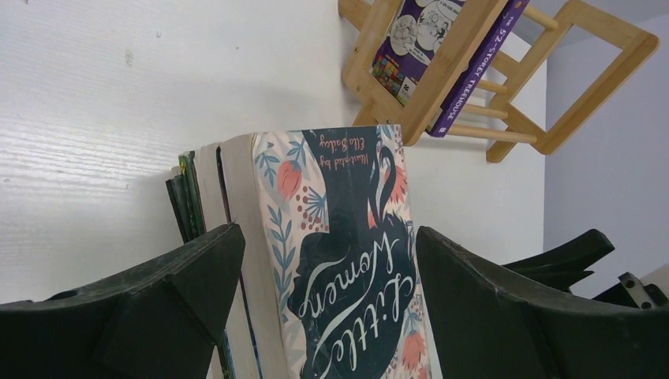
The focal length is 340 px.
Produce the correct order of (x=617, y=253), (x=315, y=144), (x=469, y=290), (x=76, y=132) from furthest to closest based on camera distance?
(x=617, y=253) > (x=76, y=132) > (x=315, y=144) > (x=469, y=290)

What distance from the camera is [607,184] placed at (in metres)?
0.729

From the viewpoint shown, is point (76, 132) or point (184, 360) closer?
point (184, 360)

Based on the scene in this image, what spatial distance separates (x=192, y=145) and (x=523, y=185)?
66.9cm

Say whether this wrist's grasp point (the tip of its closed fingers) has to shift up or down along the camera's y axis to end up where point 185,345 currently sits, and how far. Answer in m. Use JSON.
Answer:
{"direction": "down", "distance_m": 0.026}

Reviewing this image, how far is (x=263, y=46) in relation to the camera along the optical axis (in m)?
0.376

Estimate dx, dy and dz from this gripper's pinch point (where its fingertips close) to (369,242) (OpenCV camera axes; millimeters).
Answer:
(23, 13, 58)

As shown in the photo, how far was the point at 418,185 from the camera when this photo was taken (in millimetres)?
528

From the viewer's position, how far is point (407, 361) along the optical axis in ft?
0.777

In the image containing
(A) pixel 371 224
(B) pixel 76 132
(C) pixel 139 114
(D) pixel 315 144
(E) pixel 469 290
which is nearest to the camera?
(E) pixel 469 290

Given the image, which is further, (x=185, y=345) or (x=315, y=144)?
(x=315, y=144)

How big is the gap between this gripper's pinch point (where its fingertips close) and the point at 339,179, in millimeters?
47

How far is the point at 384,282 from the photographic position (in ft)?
0.720

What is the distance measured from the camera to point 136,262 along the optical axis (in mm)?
302

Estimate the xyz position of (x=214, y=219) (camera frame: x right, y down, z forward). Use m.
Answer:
(-0.068, 0.014, 0.186)

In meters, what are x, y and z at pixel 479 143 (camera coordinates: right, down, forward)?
(0.259, -0.093, 0.630)

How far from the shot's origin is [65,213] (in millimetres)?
272

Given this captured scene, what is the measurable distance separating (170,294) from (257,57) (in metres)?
0.336

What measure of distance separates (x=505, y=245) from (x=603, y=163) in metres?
0.301

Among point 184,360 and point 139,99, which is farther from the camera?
point 139,99

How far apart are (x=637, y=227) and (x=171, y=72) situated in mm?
864

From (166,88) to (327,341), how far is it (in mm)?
273

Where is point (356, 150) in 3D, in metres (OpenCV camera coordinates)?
(0.010, -0.025, 0.201)

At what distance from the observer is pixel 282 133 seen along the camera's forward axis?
0.538ft

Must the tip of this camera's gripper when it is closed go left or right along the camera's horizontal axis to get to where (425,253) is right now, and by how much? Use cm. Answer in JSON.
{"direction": "right", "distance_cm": 3.8}

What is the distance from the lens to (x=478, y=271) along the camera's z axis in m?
0.091

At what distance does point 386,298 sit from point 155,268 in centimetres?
15.9
